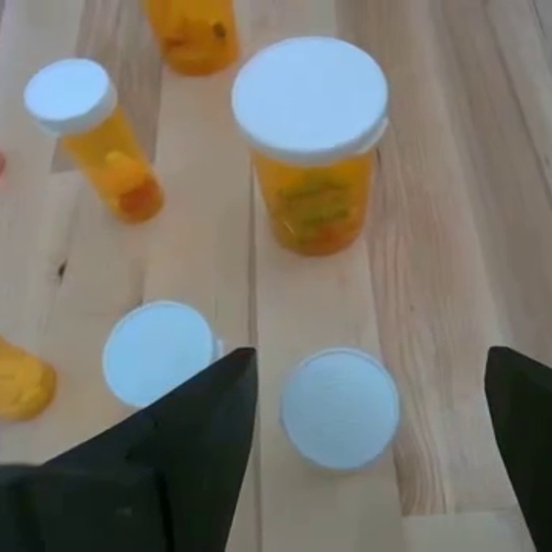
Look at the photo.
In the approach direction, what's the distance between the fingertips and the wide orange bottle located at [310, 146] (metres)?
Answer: 0.043 m forward.
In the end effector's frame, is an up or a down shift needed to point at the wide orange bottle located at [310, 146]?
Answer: Go up.
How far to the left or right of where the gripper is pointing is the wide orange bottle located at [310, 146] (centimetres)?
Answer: It's 1.1 cm left.
